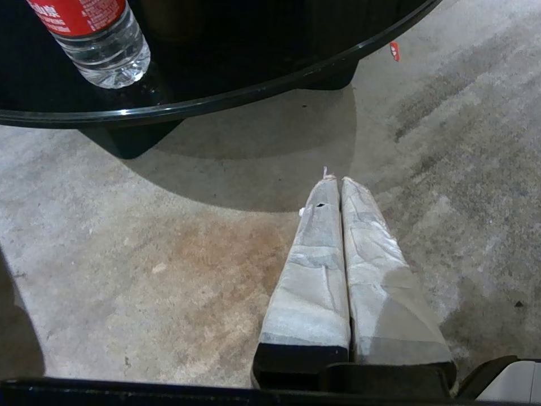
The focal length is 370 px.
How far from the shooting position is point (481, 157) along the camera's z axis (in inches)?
30.30

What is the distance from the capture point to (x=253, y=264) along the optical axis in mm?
722

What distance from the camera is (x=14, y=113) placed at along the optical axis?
0.35 m

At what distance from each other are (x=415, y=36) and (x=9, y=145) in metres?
1.04

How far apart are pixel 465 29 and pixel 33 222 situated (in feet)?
3.79

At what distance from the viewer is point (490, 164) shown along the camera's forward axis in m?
0.76

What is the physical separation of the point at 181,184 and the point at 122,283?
0.23 m

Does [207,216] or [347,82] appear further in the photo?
[347,82]

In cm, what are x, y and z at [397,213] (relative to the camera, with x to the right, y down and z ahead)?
(26.3, 2.2, 73.4)

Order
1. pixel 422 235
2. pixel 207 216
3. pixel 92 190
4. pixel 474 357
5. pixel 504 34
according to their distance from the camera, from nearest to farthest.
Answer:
pixel 474 357, pixel 422 235, pixel 207 216, pixel 92 190, pixel 504 34

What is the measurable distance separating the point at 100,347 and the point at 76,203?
1.033ft

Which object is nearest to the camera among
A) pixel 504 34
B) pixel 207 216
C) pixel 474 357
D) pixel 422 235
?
pixel 474 357

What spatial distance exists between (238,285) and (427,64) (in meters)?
0.71

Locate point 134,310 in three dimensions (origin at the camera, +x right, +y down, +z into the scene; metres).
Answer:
(-0.256, 0.206, 0.711)

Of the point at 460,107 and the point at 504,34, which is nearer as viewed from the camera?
the point at 460,107

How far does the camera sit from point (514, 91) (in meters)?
0.84

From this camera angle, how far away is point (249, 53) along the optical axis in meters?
0.36

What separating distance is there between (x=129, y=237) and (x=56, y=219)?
172mm

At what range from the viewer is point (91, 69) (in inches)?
13.04

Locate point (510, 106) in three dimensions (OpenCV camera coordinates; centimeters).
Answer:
(57.4, -23.0, 82.0)

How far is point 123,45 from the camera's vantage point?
326 millimetres

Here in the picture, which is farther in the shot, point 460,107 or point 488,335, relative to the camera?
point 460,107

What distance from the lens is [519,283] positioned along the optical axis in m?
0.65
